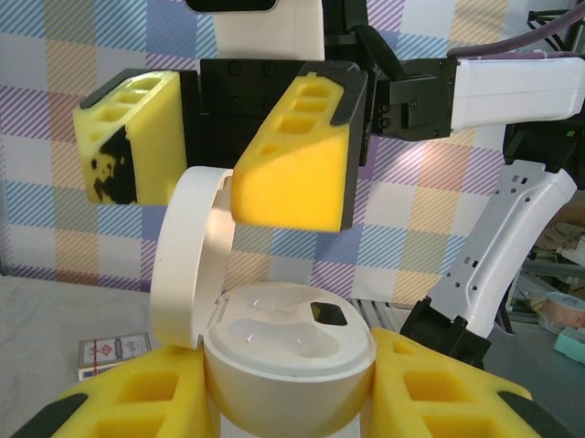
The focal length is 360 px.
Query: Depth ordering question: the card box seen at (114, 351) in front of the white charging case seen at (288, 351) relative to the camera?
[A] No
[B] Yes
Result: [A]
Query: How much depth separates the spot at pixel (499, 380) from the spot at pixel (266, 237)?
[A] 7.2 inches
[B] 25.8 inches
[C] 13.6 inches
Result: [B]
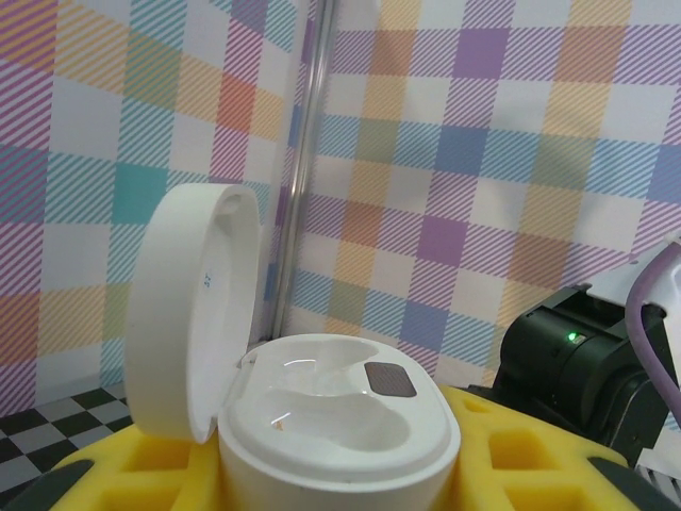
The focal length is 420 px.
Query: Depth ordering question: the white charging case seen at (341, 421) in front of the spot at pixel (531, 386) relative to the camera?
[A] Yes
[B] No
Result: [A]
Query: How much depth separates the spot at pixel (675, 261) from the spot at pixel (493, 160)?
[A] 75.4 inches
[B] 20.3 inches
[C] 39.1 inches
Result: [B]
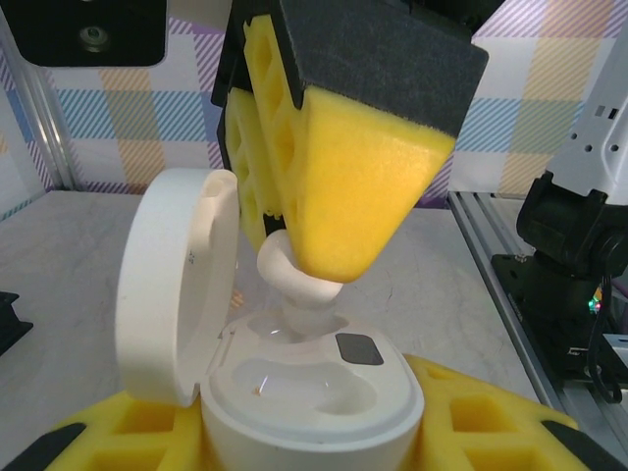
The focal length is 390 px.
Query: Depth ordering question: the white earbud seen at (294, 280) in front of the white charging case seen at (314, 402) relative to the camera?
[A] No
[B] Yes
Result: [A]
Query: How much depth separates the spot at pixel (358, 107) from the spot at pixel (544, 25)?
[A] 9.4 inches
[B] 38.2 inches
[C] 77.0 inches
[D] 18.9 inches
Result: [D]
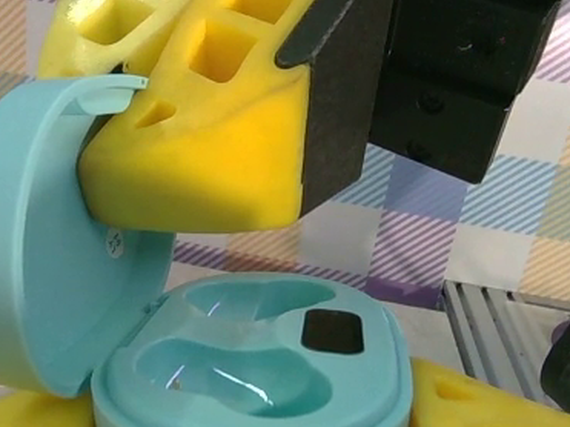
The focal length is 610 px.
Query: Depth ordering question: the light-blue charging case seen at (254, 401) in front of the spot at pixel (354, 229) relative to the camera?
[A] No
[B] Yes
Result: [B]
Query: How much depth separates the spot at pixel (106, 77) from the spot at pixel (367, 126)?
[A] 0.2 inches
[B] 1.7 inches
[C] 0.4 inches
[D] 0.8 inches
Result: [B]
